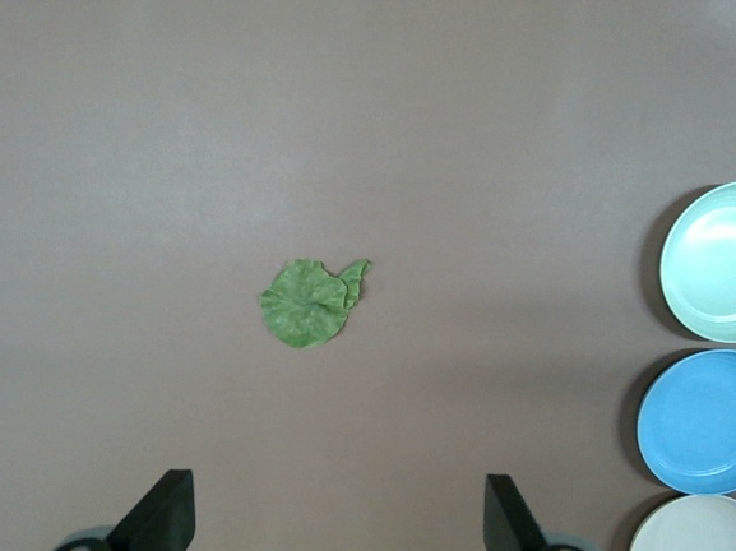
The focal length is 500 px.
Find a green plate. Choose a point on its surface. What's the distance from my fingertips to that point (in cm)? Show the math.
Where the fingertips would meet: at (340, 498), depth: about 16.4 cm
Green plate: at (717, 267), depth: about 61.6 cm
Forward = object depth - fingertip depth = 61.6 - 16.4 = 45.2 cm
Right of the fingertips: about 44.5 cm
Down from the fingertips: about -11.8 cm
Straight-line distance = sqrt(forward^2 + right^2 + down^2) = sqrt(45.2^2 + 44.5^2 + (-11.8)^2) = 64.5 cm
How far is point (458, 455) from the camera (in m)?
0.663
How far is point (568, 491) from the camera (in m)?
0.671
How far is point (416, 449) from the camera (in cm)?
66.1
